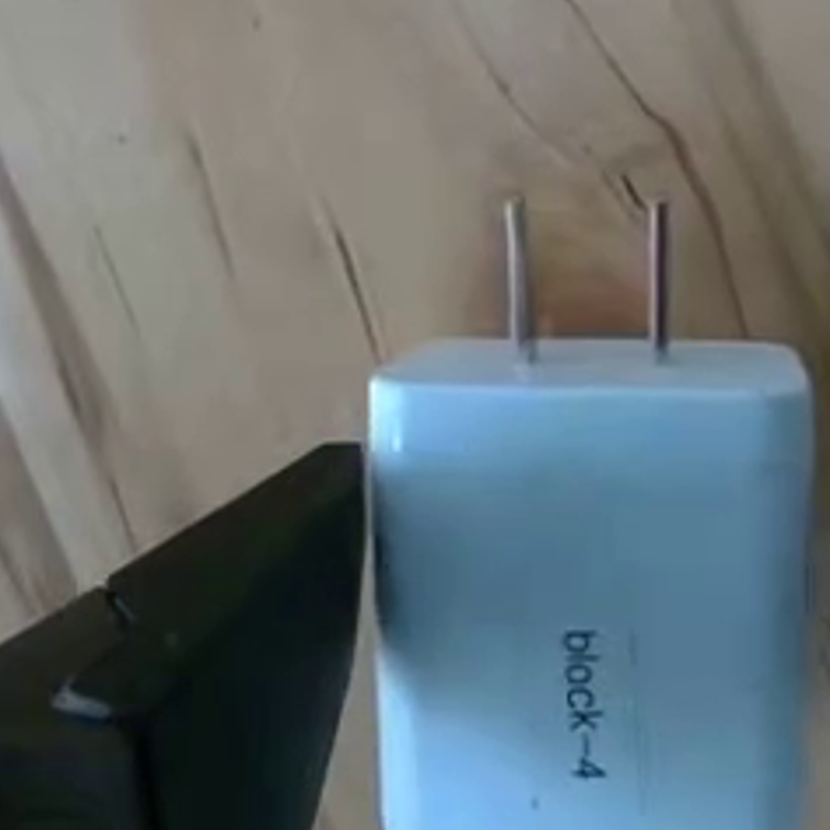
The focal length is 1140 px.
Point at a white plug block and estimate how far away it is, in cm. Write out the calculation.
Location: (593, 611)
Edge pixels: (372, 542), (810, 542)
Apparent size = 810 - 372 = 438 px
Real size ≈ 3.7 cm
Distance = focal length · real size / apparent size = 1140 · 3.7 / 438 = 9.6 cm
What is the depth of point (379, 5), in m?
0.118
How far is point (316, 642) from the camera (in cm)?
8.7
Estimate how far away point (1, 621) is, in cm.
13.5
